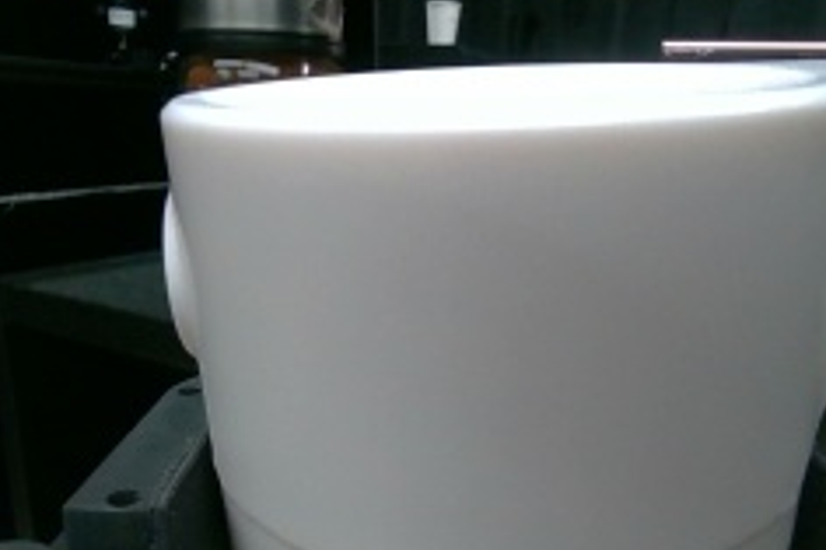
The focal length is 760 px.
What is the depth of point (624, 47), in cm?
193.4
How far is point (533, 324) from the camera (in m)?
0.053
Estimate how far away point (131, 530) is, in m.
0.068
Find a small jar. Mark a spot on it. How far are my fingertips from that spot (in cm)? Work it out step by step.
Where the fingertips would meet: at (479, 411), depth ≈ 11.2 cm
Small jar: at (257, 26), depth ≈ 23.7 cm
Forward = object depth - fingertip depth = 23.7 - 11.2 = 12.5 cm
Right of the fingertips ≈ -5.9 cm
Down from the fingertips ≈ -11.3 cm
Total distance = √(forward² + right² + down²) = √(12.5² + (-5.9)² + (-11.3)²) = 17.9 cm
